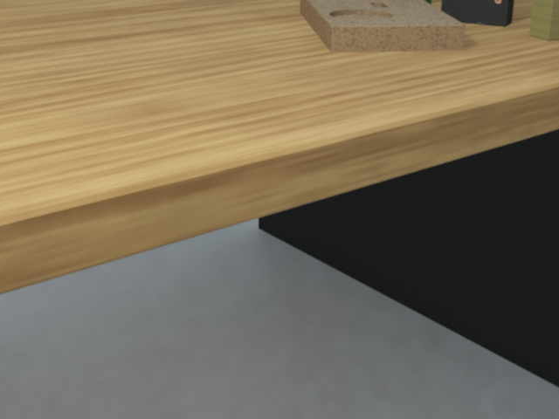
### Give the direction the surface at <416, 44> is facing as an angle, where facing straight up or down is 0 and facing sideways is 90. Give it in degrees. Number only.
90

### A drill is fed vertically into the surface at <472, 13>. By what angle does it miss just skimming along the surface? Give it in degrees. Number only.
0

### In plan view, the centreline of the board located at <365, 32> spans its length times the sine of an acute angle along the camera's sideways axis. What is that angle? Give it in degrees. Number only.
6

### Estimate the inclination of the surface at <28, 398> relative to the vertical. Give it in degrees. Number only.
90

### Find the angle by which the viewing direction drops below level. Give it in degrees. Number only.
22

